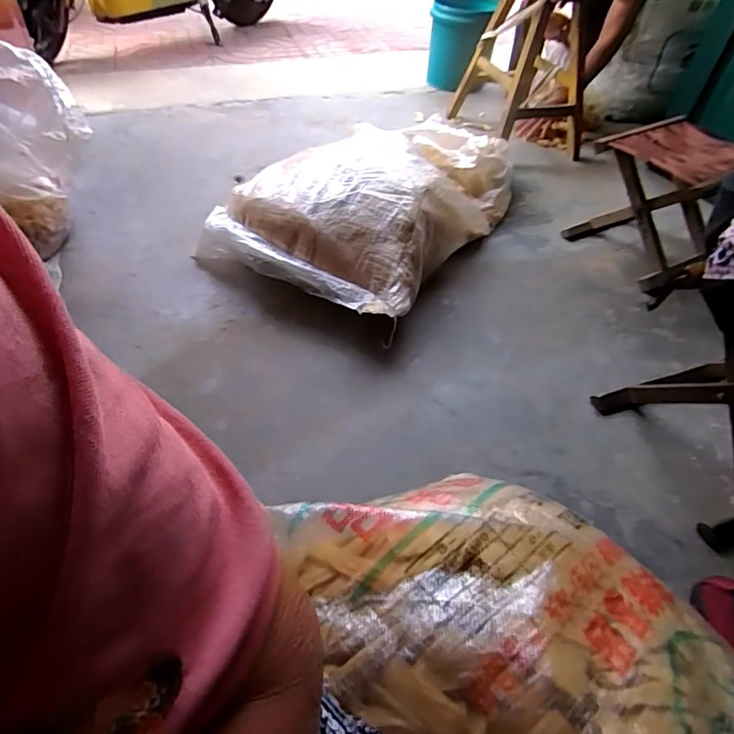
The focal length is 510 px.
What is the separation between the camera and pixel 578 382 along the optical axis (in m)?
0.970

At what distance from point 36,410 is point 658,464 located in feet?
3.136

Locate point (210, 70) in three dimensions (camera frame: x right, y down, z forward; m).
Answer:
(-0.678, -1.283, 2.111)

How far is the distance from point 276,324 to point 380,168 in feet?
1.284

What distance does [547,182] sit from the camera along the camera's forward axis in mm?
1549

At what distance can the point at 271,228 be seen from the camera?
1.036 meters

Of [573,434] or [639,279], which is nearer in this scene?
[573,434]

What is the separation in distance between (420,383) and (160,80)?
1.852 metres

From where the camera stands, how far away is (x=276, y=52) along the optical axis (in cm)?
240.4

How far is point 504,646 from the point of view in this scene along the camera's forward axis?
1.259 ft

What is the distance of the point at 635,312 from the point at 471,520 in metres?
0.872

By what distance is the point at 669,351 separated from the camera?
41.46 inches

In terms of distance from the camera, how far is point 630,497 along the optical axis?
2.677ft

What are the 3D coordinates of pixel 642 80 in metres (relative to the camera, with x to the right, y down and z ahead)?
(0.975, -1.022, 1.873)

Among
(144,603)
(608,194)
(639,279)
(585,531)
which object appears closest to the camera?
(144,603)

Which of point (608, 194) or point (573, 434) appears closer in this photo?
point (573, 434)

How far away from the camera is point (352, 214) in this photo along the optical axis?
100.2cm

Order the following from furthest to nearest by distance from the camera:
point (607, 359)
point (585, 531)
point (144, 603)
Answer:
point (607, 359) → point (585, 531) → point (144, 603)

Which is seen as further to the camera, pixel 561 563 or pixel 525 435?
pixel 525 435

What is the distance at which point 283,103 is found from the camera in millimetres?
1857

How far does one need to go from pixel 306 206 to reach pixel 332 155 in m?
0.174

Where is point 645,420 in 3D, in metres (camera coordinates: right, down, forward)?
(0.480, 0.092, 0.924)

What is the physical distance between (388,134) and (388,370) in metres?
0.603
